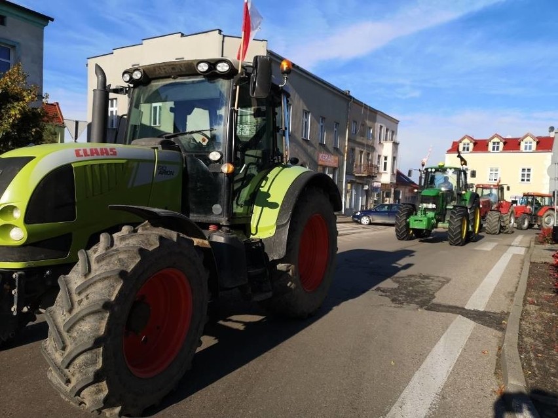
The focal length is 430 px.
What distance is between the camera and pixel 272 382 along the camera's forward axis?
354cm

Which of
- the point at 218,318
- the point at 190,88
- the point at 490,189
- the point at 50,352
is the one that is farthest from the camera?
the point at 490,189

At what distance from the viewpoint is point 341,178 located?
106ft

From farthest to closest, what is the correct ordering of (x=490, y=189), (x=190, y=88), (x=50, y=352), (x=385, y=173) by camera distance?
(x=385, y=173)
(x=490, y=189)
(x=190, y=88)
(x=50, y=352)

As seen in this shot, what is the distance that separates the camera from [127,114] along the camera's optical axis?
14.6 feet

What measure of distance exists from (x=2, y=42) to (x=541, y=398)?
18.4 meters

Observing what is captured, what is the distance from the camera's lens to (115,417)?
104 inches

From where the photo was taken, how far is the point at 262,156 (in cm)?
475

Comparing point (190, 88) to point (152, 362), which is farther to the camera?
point (190, 88)

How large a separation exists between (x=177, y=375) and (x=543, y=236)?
52.2ft

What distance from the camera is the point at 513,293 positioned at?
7.16 meters

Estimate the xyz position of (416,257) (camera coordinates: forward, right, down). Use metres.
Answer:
(10.99, 3.50, 1.24)

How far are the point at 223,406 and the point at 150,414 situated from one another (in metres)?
0.50

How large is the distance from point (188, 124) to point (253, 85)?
0.79m

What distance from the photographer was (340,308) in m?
5.81

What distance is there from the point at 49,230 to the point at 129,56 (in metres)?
23.7

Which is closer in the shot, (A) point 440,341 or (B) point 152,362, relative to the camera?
(B) point 152,362

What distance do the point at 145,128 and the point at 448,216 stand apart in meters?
13.3

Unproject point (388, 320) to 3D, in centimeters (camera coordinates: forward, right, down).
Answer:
(543, 137, 140)

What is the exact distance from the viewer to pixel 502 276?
873cm

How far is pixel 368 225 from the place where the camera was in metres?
23.8

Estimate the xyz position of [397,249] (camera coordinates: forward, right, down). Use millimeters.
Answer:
(12664, 3457, 1178)

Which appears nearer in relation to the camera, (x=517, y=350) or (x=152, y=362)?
(x=152, y=362)
